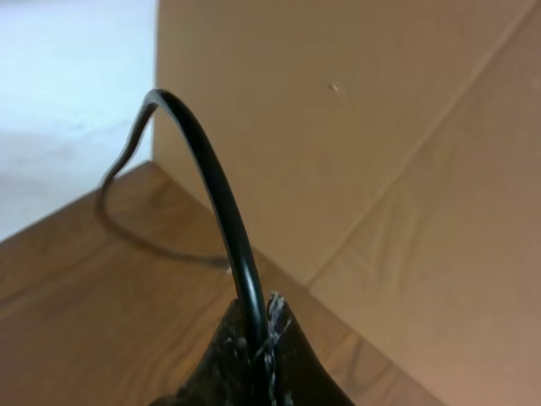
### In this picture, how far from the camera is the point at [9, 32]?
1) 725 mm 2) 386 mm 3) 2559 mm 4) 1362 mm
2)

### How far off is the point at [470, 108] from the point at [351, 264]?
1) 162 mm 2) 290 mm
2)

### Does the point at [466, 205] lie farther from the camera than the point at [517, 141]?
1) Yes 2) No
1)

